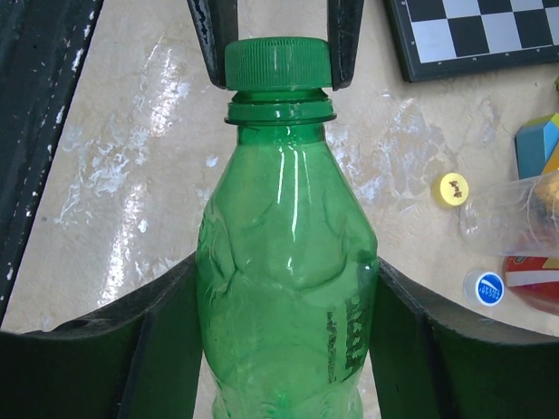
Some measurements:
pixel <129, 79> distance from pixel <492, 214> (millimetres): 297
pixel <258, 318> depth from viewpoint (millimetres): 96
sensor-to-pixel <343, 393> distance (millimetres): 110
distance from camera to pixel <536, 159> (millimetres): 307
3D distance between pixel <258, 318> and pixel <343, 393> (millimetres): 41
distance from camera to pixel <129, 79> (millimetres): 272
